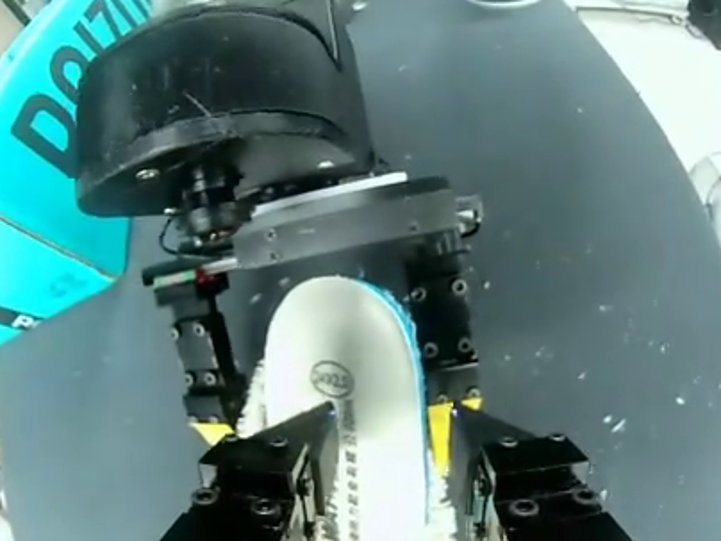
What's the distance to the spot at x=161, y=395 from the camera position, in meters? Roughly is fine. 0.20 meters.
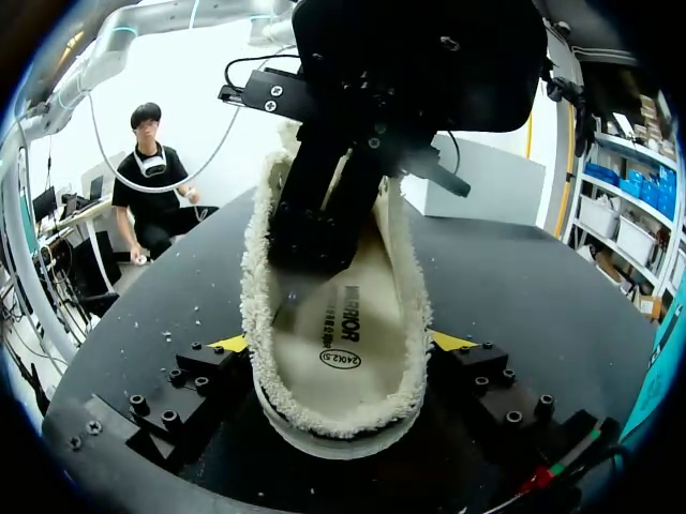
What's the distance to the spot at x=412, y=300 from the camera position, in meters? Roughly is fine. 0.09 meters.
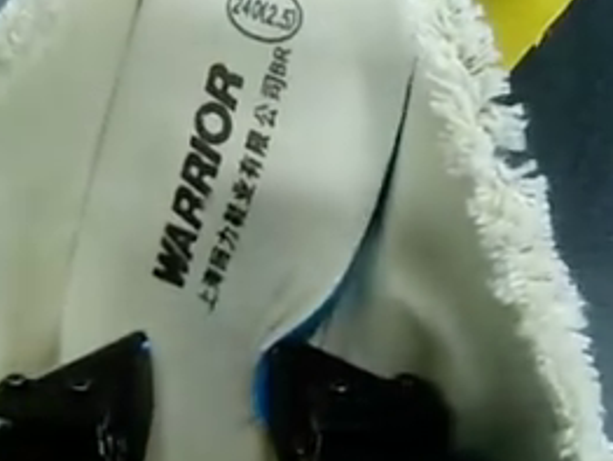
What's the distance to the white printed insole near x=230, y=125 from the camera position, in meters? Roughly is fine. 0.09 meters.
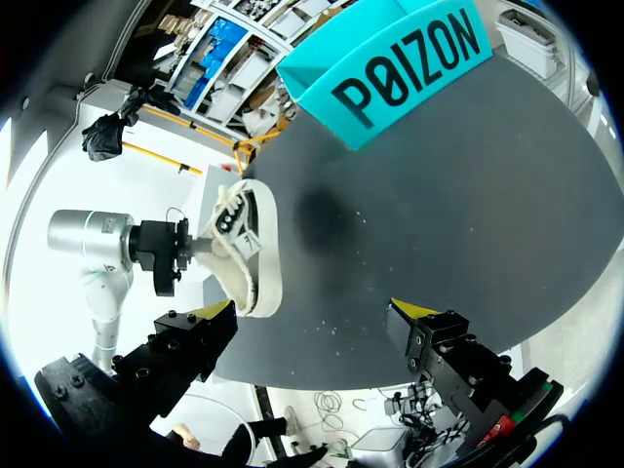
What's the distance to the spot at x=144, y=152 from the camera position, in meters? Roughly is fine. 1.09 meters.
